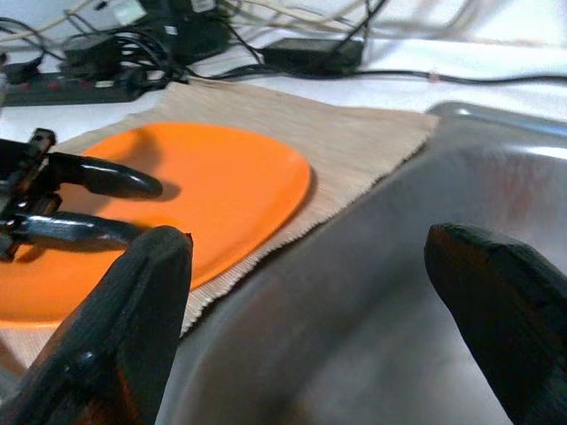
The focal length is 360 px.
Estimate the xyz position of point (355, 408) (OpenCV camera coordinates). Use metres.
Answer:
(0.060, 0.164, 0.291)

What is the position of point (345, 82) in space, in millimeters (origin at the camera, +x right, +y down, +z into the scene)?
(74, -149, 425)

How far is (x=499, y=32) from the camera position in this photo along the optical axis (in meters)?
0.342

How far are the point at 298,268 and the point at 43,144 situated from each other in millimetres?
188

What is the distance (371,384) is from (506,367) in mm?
267

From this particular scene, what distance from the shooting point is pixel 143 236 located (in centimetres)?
8.7

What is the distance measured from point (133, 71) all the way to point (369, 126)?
0.358m

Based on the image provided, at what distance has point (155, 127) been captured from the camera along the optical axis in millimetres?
331

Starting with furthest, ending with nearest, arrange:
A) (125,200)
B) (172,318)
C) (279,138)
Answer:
1. (279,138)
2. (125,200)
3. (172,318)

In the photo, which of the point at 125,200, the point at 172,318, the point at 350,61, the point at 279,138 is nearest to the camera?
the point at 172,318

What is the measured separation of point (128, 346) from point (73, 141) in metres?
0.361

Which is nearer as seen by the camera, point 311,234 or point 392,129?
point 311,234

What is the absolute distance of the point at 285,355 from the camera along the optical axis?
0.801ft

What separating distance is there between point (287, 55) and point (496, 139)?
0.952 feet

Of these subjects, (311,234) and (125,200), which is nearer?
(311,234)

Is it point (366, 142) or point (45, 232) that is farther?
point (366, 142)

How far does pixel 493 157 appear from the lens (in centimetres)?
27.7

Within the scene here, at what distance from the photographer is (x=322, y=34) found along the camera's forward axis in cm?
47.1

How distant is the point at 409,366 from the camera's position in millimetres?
319

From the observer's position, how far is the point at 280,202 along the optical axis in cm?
23.8

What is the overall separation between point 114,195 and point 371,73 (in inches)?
12.32

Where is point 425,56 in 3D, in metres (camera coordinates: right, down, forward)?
(0.158, -0.168, 0.394)

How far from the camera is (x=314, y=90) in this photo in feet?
1.389
